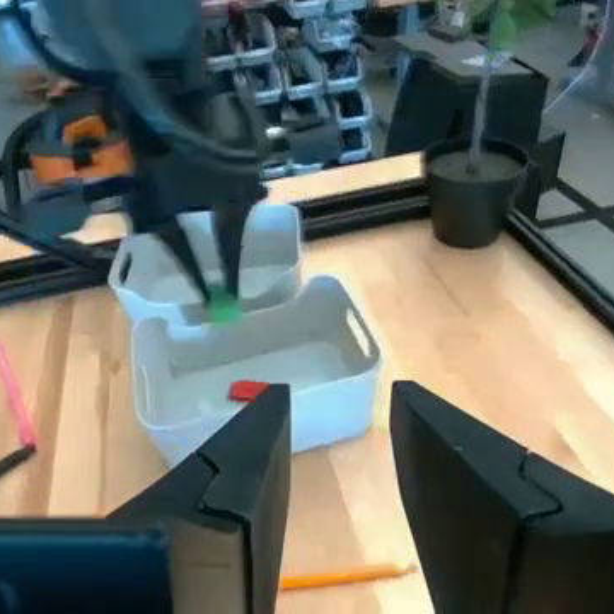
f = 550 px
The green eraser at [224, 307] sits 10.5 inches from the gripper's fingertips.
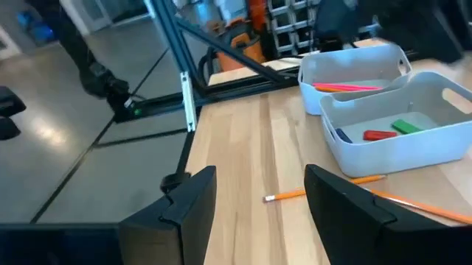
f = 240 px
The orange pencil at [426, 208] sits 12.4 inches from the gripper's fingertips.
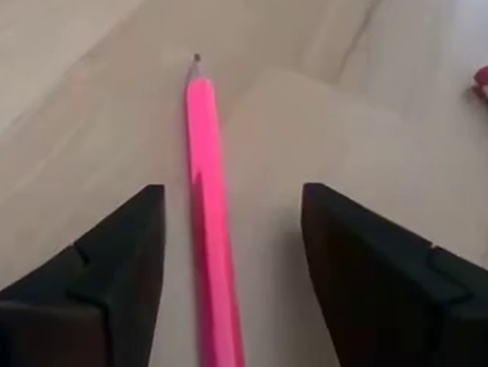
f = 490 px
The pink pencil sits 1.1 inches from the gripper's fingertips.
